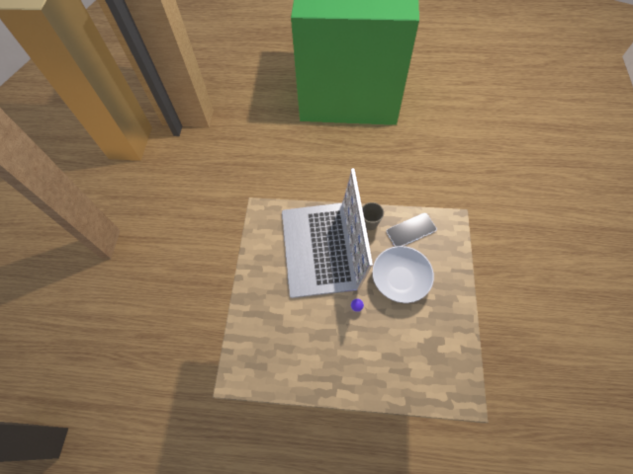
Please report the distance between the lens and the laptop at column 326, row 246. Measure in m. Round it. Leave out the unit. 1.4
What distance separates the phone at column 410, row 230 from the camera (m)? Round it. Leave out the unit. 1.4
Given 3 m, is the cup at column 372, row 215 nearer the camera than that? yes
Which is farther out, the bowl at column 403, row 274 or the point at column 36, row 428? point at column 36, row 428
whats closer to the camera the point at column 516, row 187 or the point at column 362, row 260 point at column 362, row 260
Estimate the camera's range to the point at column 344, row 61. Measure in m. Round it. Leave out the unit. 2.2
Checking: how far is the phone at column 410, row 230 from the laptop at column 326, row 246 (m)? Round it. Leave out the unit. 0.3
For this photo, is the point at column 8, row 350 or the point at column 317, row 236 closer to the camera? point at column 317, row 236
